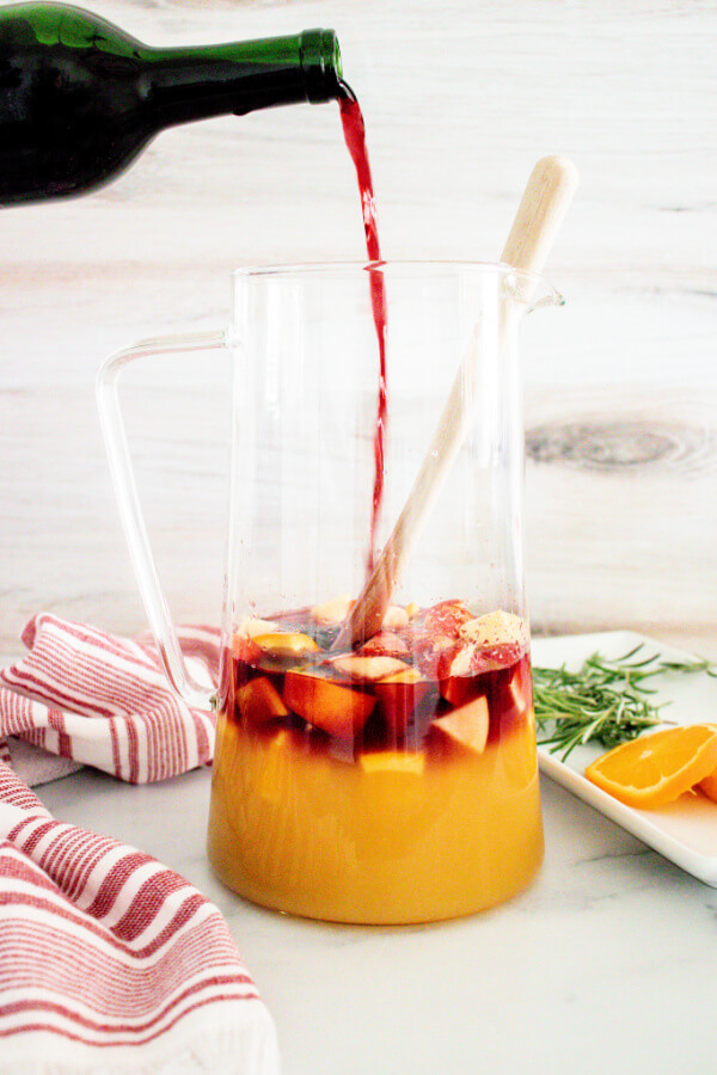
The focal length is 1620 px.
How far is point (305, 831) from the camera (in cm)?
59.5
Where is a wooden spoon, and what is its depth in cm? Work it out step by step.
Pixel: (453, 418)
Endpoints: (345, 647), (564, 160)
Size in pixels = sqrt((564 - 345)^2 + (647 - 160)^2) = 534 px
Actual size: about 19.5 cm
Depth = focal length * actual size / size in pixels = 1620 * 19.5 / 534 = 59.2 cm
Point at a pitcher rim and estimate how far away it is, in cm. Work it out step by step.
Pixel: (408, 268)
Endpoints: (233, 270), (549, 280)
Size in pixels = sqrt((549 - 233)^2 + (280 - 270)^2) = 316 px
Actual size: about 11.4 cm
Depth = focal length * actual size / size in pixels = 1620 * 11.4 / 316 = 58.4 cm
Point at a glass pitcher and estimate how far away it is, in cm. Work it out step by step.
Pixel: (447, 640)
Endpoints: (356, 268), (375, 922)
Size in pixels = sqrt((375 - 356)^2 + (922 - 268)^2) = 654 px
Actual size: about 24.2 cm
Depth = focal length * actual size / size in pixels = 1620 * 24.2 / 654 = 59.9 cm
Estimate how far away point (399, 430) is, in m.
0.587
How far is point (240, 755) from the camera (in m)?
0.616
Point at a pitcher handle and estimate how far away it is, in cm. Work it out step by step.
Pixel: (133, 504)
Endpoints: (133, 346), (190, 705)
Size in pixels = sqrt((190 - 133)^2 + (705 - 346)^2) = 363 px
Actual size: about 14.2 cm
Depth = focal length * actual size / size in pixels = 1620 * 14.2 / 363 = 63.4 cm
